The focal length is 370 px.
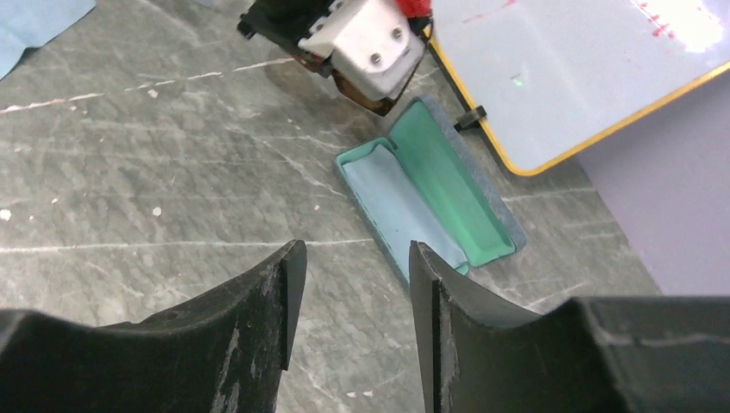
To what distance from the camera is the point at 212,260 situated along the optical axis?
300 mm

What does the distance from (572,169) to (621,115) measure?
0.443 ft

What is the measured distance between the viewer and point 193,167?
32.1cm

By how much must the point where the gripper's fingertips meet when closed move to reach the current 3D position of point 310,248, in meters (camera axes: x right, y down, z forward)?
(-0.049, 0.020, 0.182)

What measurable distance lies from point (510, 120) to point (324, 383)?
323 mm

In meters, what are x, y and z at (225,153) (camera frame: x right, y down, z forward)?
(-0.131, -0.046, 0.335)

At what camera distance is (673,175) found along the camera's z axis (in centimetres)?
41.7

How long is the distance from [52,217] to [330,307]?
0.723 feet

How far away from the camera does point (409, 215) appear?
36.7 centimetres

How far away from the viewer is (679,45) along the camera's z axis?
13.16 inches

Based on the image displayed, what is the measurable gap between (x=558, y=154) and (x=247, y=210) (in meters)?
0.32

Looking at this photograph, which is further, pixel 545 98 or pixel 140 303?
pixel 545 98

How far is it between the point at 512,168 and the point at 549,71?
0.348 feet

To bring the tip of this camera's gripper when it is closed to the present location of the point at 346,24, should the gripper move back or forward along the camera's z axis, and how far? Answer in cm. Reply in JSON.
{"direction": "forward", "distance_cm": 5.8}

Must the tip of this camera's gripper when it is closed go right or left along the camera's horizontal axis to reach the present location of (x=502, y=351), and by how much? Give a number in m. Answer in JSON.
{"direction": "right", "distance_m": 0.022}

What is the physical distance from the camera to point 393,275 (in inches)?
13.75

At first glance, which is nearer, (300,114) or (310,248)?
(310,248)

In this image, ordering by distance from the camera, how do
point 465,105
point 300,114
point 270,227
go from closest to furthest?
point 270,227, point 300,114, point 465,105

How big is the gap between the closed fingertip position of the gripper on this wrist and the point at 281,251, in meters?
0.03

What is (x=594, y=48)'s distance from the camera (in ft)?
1.21

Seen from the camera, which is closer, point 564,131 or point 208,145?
point 208,145

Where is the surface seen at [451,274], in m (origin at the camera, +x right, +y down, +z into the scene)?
(0.022, 0.019, 0.105)

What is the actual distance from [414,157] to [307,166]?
0.10 metres

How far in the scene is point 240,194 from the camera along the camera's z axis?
32.7 centimetres

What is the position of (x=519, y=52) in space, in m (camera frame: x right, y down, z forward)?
(0.160, -0.165, 0.402)

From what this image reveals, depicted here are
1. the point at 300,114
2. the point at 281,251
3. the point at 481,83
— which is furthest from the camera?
the point at 481,83

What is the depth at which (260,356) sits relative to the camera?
0.09m
